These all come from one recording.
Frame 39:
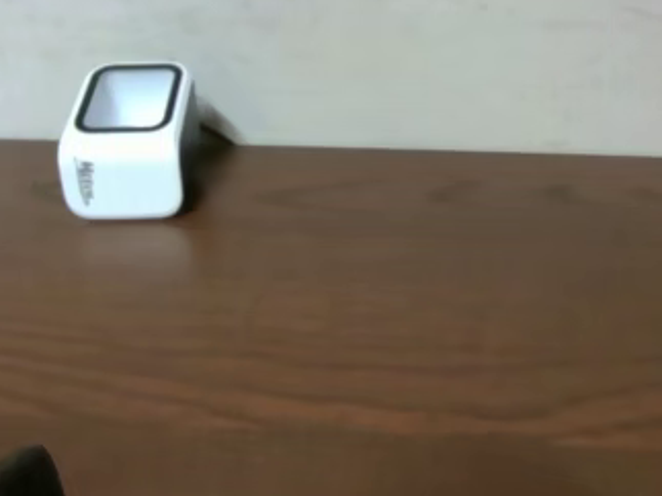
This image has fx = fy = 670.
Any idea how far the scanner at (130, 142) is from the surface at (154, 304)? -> About 12.6 cm apart.
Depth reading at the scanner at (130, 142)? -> Somewhere near 47.1 cm.
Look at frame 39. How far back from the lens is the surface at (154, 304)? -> I'd say 41.3 cm.
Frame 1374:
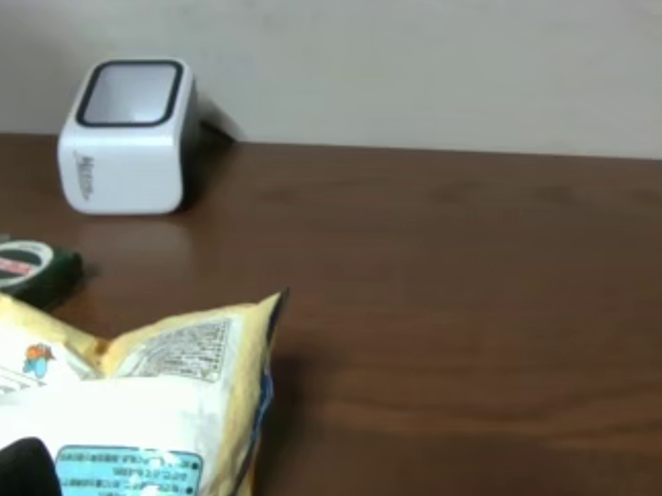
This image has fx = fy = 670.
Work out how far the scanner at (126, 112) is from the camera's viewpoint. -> Depth: 50.5 cm.
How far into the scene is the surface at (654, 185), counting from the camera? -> Looks like 53.2 cm.
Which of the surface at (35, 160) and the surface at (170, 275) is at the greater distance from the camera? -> The surface at (35, 160), by depth.
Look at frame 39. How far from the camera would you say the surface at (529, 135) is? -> Maybe 56.7 cm.
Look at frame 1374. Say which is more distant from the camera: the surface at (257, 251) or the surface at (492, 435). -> Farther: the surface at (257, 251)
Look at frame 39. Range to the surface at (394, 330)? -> Estimated at 38.1 cm.
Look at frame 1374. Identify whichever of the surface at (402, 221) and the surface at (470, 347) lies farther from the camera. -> The surface at (402, 221) sits farther back.
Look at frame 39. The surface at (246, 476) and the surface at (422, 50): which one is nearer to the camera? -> It looks like the surface at (246, 476) is nearer.
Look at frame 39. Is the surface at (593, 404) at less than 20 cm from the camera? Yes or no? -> No.
